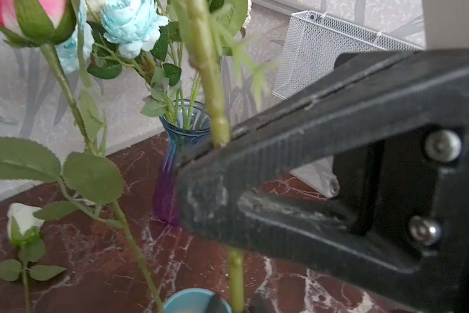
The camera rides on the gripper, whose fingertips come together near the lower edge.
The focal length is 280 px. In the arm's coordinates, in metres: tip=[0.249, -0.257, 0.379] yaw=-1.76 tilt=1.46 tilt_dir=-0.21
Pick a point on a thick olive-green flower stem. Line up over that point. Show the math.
Thick olive-green flower stem: pixel (202, 47)
Going straight down, the gripper lands at: (234, 311)
Error right in the image ~ -0.022 m
Error up in the image ~ 0.012 m
Image right, in the arm's axes = (cos(yaw), sin(yaw)) = (cos(-1.76), sin(-1.76)) = (-0.188, -0.982)
Image up, in the arm's axes = (-sin(yaw), cos(yaw)) = (0.982, -0.188)
Move = error right * image right + error up * image up = -0.022 * (-0.188, -0.982) + 0.012 * (0.982, -0.188) = (0.016, 0.019) m
New position = tip + move = (0.249, -0.257) + (0.016, 0.019) = (0.265, -0.238) m
Length of the move = sqrt(0.016**2 + 0.019**2) = 0.025 m
Already lined up (within 0.02 m)? 0.025 >= 0.02, so no
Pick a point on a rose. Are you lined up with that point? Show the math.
Rose: pixel (133, 21)
Going straight down, the gripper lands at: (234, 311)
Error right in the image ~ -0.112 m
Error up in the image ~ 0.279 m
Image right, in the arm's axes = (cos(yaw), sin(yaw)) = (cos(-1.76), sin(-1.76)) = (-0.188, -0.982)
Image up, in the arm's axes = (-sin(yaw), cos(yaw)) = (0.982, -0.188)
Move = error right * image right + error up * image up = -0.112 * (-0.188, -0.982) + 0.279 * (0.982, -0.188) = (0.295, 0.058) m
New position = tip + move = (0.249, -0.257) + (0.295, 0.058) = (0.544, -0.199) m
Length of the move = sqrt(0.295**2 + 0.058**2) = 0.301 m
Lined up (within 0.02 m)? 0.301 >= 0.02, so no
